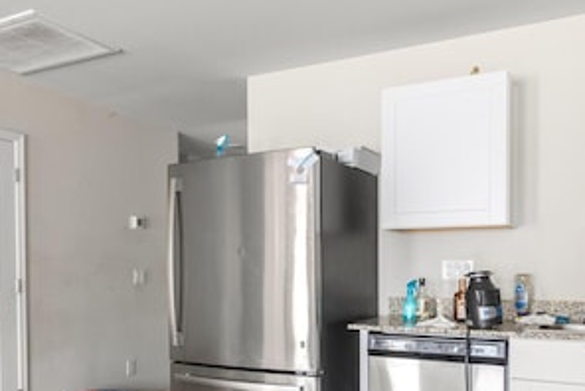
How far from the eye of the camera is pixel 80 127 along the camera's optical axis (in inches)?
180

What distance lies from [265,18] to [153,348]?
3.10 m

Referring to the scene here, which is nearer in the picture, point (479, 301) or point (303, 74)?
point (479, 301)

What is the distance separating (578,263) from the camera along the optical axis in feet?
10.4

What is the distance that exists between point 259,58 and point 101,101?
156 cm

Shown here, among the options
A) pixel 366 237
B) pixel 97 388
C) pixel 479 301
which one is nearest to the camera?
pixel 479 301

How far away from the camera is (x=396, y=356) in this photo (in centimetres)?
287

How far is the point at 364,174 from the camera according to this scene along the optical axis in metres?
3.47

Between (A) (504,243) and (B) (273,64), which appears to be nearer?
(A) (504,243)

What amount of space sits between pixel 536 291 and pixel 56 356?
3.22 metres

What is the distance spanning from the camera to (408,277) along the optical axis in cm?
352

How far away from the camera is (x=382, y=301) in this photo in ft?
11.8

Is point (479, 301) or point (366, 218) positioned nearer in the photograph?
point (479, 301)

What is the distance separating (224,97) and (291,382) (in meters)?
2.51

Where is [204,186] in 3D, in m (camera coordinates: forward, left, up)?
(3.22, 0.48, 0.04)

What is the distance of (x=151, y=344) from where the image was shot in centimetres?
506

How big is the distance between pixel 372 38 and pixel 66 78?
207cm

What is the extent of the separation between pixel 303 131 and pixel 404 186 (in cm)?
93

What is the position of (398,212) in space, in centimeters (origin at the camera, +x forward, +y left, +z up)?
(333, -57, -11)

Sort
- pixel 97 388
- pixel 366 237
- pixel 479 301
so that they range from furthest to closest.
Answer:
pixel 97 388 → pixel 366 237 → pixel 479 301

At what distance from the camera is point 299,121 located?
401cm

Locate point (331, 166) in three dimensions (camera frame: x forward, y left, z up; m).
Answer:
(3.07, -0.18, 0.13)

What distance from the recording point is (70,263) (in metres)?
4.36
